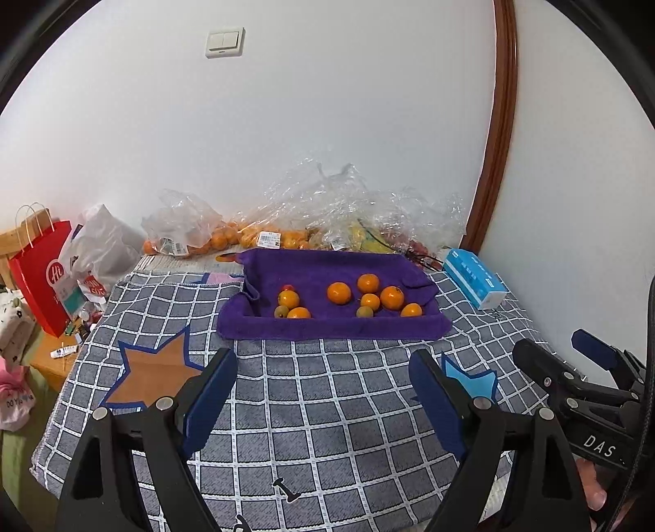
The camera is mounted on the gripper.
Question: Give me the depth of the spot at <143, 386>.
Answer: The depth of the spot at <143, 386> is 247 mm.

Question: what is distance of the spot at <444, 366> to the camera
Answer: The depth of the spot at <444, 366> is 348 mm.

Question: Tell me the distance from the viewpoint to the spot at <263, 170>.
Answer: Measured from the camera, the spot at <263, 170> is 557 mm away.

Question: Tell me whether the spot at <507, 176> is closer to the camera than the spot at <191, 152>.
Answer: no

Question: Taking depth into account, what's the distance between the spot at <229, 176> and the spot at <191, 152>?
Answer: The distance of the spot at <229, 176> from the spot at <191, 152> is about 121 mm.

Question: Looking at this photo, what's the depth of the spot at <509, 252>?
Answer: From the viewpoint of this photo, the spot at <509, 252> is 605 mm away.

